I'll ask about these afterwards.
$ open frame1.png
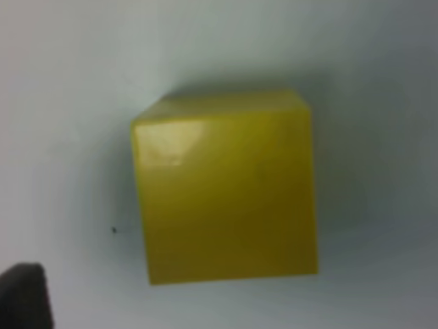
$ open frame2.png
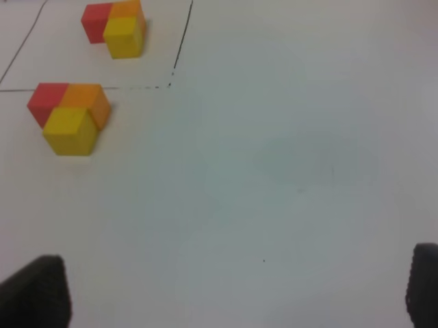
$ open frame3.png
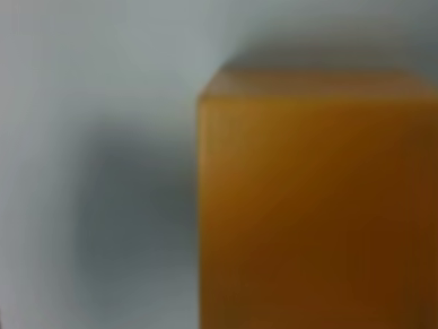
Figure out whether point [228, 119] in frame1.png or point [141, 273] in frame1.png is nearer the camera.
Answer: point [228, 119] in frame1.png
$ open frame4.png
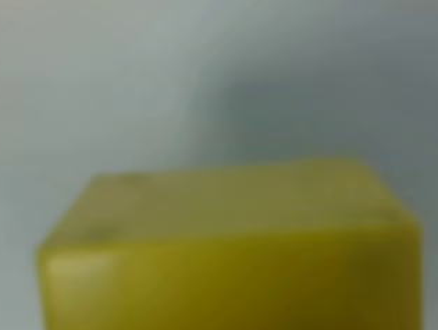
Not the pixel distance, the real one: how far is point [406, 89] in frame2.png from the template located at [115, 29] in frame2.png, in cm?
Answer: about 38.4 cm
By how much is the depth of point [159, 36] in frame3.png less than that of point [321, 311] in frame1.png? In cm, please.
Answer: 2.3 cm
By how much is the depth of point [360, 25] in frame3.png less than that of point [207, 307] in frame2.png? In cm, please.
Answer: 21.9 cm
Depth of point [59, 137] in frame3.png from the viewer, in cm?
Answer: about 15.0 cm
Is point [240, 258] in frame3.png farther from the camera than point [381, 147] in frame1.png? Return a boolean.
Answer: false
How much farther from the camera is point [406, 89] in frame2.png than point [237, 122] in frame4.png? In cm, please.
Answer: 31.9 cm
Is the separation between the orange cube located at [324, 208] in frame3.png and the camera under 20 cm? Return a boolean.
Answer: true
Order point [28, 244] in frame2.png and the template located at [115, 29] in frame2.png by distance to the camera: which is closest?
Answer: point [28, 244] in frame2.png
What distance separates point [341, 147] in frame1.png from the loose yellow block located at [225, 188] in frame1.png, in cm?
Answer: about 5.4 cm
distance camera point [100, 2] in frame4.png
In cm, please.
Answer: about 18.8 cm
